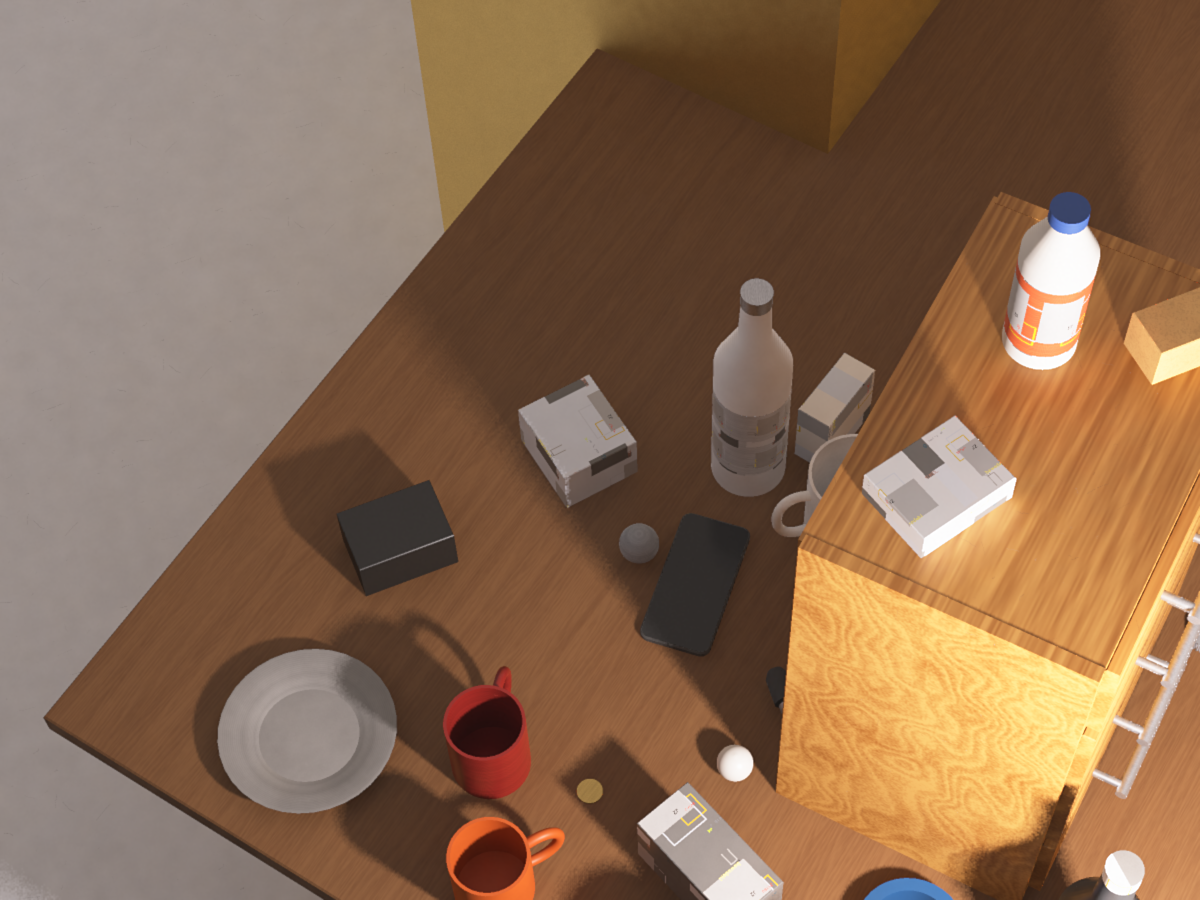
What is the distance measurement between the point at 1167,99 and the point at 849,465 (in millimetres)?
995

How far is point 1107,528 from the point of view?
1.71m

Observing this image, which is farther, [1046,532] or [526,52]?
[526,52]

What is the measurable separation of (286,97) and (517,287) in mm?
1186

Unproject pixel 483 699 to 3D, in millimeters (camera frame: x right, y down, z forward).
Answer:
(-109, 233, 2096)

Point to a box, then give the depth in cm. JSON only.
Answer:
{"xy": [578, 440], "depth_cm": 225.1}

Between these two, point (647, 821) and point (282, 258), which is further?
point (282, 258)

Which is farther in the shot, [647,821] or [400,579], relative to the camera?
[400,579]

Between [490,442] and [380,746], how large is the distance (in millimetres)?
360

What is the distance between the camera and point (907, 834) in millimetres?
2032

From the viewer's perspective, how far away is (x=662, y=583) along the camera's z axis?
2220 millimetres

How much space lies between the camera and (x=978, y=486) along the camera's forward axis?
5.578 feet

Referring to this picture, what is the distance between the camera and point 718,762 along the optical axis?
2.10 meters

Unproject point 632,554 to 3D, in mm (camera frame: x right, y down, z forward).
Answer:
(32, 103, 2215)

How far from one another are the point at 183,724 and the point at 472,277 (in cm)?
58.9

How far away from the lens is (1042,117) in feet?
8.30

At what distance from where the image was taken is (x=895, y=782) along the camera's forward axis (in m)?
1.96

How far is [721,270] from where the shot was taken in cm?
243.0
